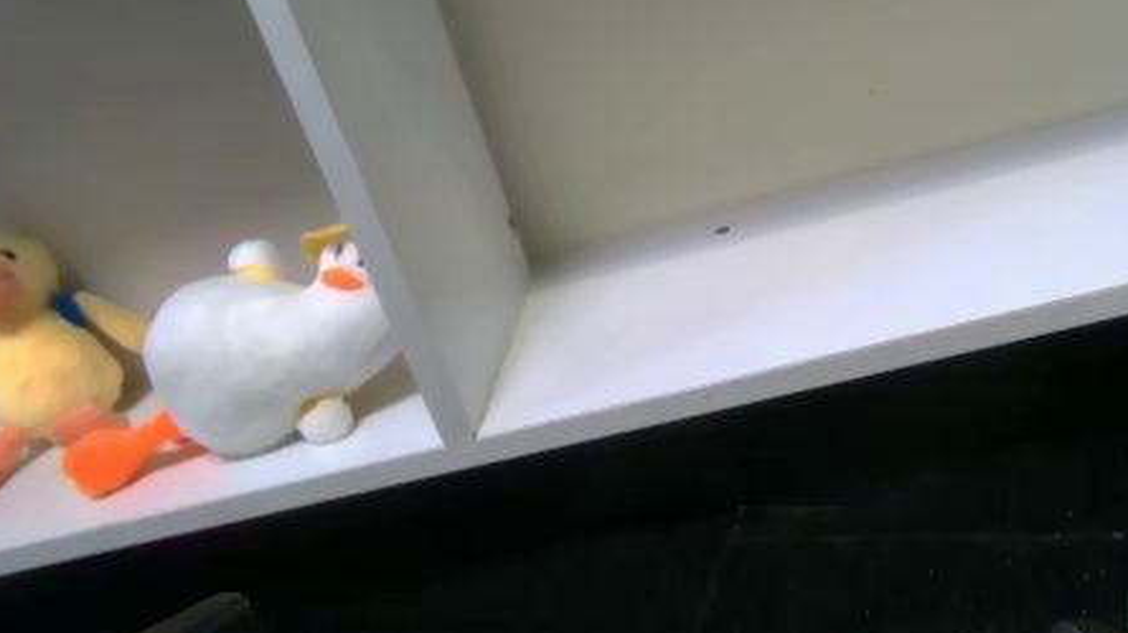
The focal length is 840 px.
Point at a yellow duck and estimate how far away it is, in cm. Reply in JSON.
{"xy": [41, 369], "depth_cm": 41.2}
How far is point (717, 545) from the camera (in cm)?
36.7
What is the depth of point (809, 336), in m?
0.323
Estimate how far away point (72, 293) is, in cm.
45.0
